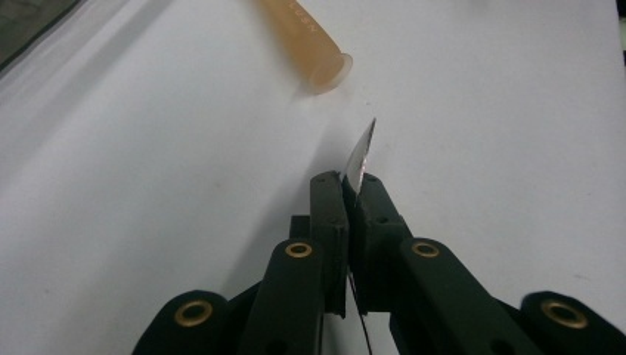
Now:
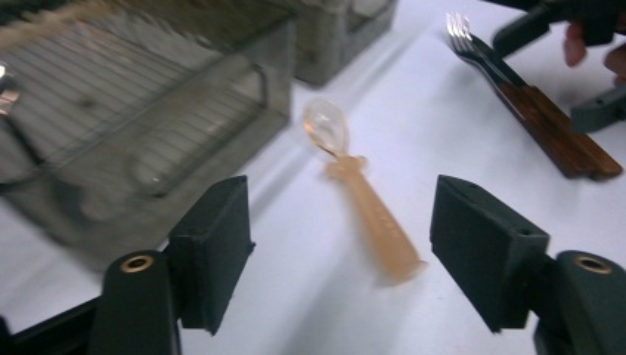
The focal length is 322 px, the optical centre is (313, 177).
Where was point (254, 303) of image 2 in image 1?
[146, 125]
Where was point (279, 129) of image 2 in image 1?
out of view
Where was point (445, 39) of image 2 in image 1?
out of view
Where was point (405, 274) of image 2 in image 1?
[328, 81]
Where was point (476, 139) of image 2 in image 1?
out of view
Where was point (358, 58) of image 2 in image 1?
out of view
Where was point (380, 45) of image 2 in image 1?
out of view
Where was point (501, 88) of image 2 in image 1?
out of view
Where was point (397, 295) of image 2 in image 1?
[321, 102]
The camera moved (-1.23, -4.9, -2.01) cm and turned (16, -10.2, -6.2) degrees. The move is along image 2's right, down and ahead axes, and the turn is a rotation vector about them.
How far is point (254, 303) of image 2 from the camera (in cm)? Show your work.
Same point in image 1: (146, 125)
Lens distortion: small
With the camera's turn undone = (146, 125) rotated by (-16, 10.2, 6.2) degrees = (216, 203)
Parallax in y = 203 − 303 = -100 px
Pixels from centre = 203 − 177 = 26 px
Depth = (focal length × move down − pixels from centre × move ahead) / parallax = (322 × (-4.9) − 26 × (-2.01)) / (-100) = (-1577.8 − (-52.26)) / (-100) = -1525.54 / (-100) = 15.3 cm
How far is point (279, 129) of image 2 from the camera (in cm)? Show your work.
Same point in image 1: out of view, so can't triangulate
Estimated depth ≈ 21.9 cm
